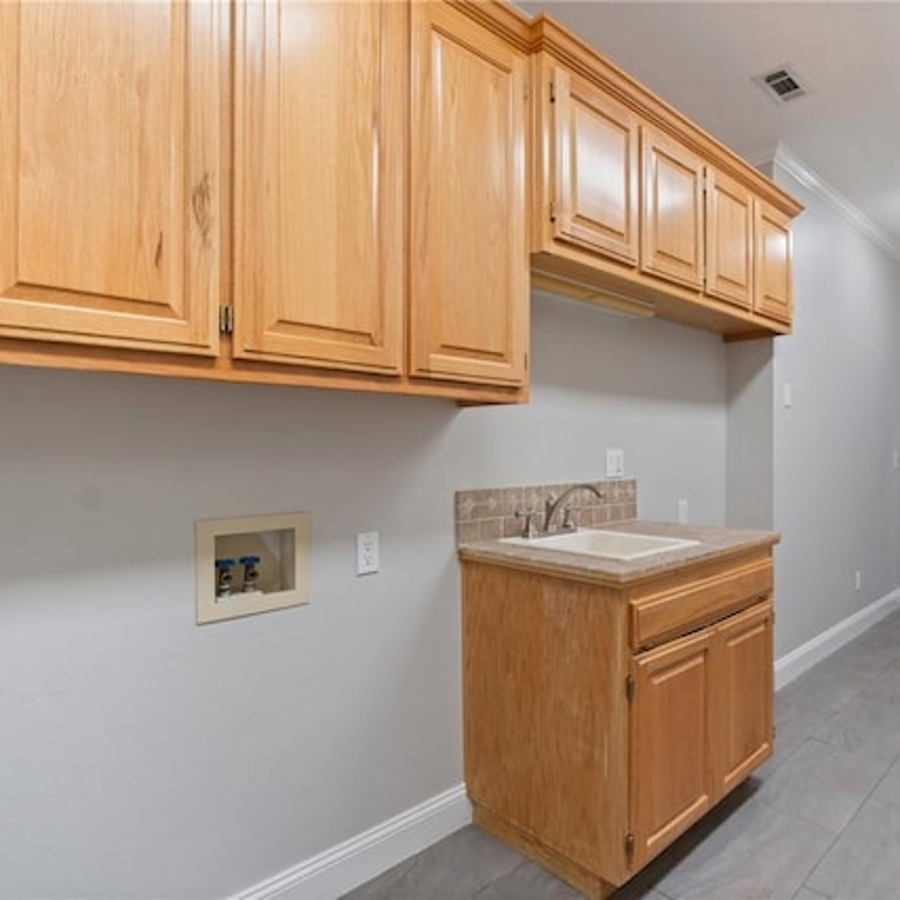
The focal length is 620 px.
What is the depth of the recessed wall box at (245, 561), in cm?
163.8
